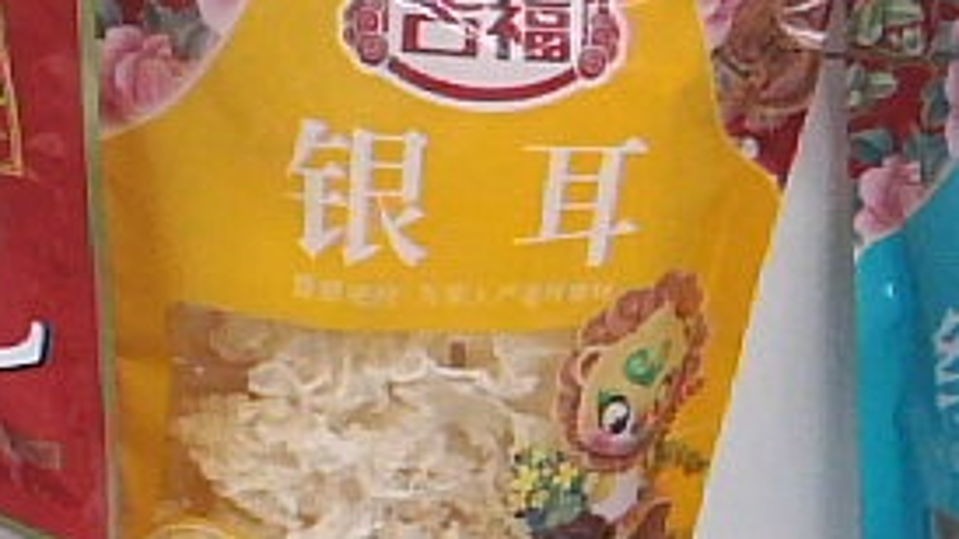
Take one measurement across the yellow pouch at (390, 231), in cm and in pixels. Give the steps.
Real size ≈ 16.9 cm
Edges: (108, 211), (761, 259)
Size in the image = √((761 - 108)² + (259 - 211)²) = 655 px
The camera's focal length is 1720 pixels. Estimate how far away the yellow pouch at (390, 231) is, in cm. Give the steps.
Depth = focal length · real size / size in the image = 1720 · 16.9 / 655 = 44.4 cm
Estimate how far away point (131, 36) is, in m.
0.394
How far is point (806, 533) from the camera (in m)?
0.547
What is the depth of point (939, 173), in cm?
45.5
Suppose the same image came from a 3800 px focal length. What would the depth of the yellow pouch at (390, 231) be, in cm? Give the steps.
Depth = focal length · real size / size in the image = 3800 · 16.9 / 655 = 98.0 cm
